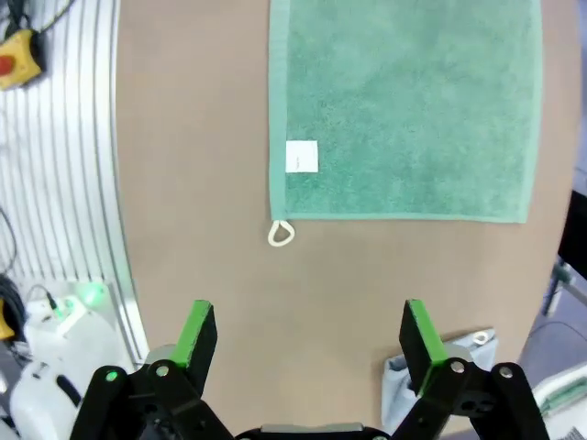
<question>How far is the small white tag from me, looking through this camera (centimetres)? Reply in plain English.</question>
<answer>Maybe 33.0 cm.</answer>
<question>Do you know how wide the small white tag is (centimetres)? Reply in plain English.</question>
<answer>Somewhere near 3.2 cm.</answer>
